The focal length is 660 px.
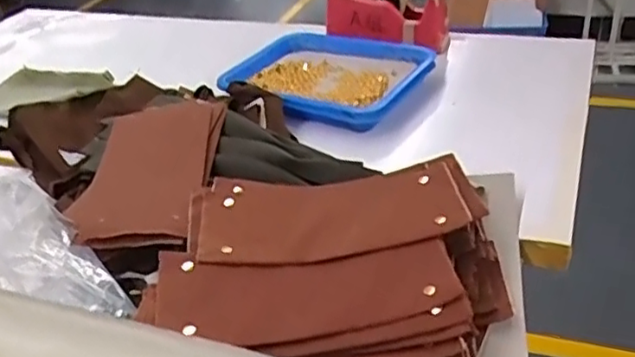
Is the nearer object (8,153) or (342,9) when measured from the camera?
(8,153)

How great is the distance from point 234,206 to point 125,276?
0.128 metres

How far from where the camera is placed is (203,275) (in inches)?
22.38

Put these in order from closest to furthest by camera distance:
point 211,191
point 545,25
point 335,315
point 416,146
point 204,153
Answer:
point 335,315 → point 211,191 → point 204,153 → point 416,146 → point 545,25

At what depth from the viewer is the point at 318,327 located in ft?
1.736

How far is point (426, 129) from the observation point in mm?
1012

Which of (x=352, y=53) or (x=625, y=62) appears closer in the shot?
(x=352, y=53)

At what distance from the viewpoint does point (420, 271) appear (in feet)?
1.821

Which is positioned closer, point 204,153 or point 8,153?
point 204,153

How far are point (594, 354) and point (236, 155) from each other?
39.59 inches

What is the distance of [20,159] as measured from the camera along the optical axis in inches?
33.91

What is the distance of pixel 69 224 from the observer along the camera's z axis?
642 mm

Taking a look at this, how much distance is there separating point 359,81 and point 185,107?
267 millimetres

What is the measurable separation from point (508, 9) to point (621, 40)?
47.5 centimetres

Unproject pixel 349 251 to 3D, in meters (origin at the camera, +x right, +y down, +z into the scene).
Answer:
(0.029, 0.066, 0.595)

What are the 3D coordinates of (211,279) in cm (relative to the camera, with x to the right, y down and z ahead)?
(-9.0, 8.6, 56.2)

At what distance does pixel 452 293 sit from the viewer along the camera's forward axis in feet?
1.740

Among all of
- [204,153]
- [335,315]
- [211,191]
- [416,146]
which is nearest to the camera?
[335,315]

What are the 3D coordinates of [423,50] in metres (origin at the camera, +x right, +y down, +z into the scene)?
(0.155, -0.187, 0.963)

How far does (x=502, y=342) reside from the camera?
581 mm

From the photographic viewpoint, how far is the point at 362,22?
1.056m

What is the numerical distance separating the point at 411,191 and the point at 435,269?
0.104 meters

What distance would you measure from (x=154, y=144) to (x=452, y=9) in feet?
6.931
